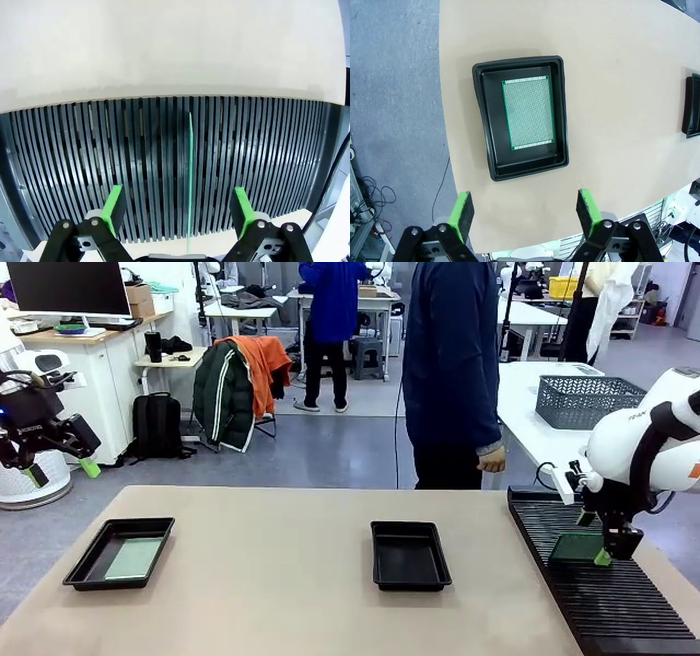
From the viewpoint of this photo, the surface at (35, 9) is 5.6 in away.
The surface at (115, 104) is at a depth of 6.9 in.
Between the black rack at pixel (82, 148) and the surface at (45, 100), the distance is 2.8 in.
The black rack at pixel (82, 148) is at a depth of 7.0 in.
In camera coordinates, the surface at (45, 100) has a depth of 7.0 in.
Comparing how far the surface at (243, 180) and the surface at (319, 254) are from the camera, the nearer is the surface at (243, 180).
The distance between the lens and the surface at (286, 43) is 8.0 in.
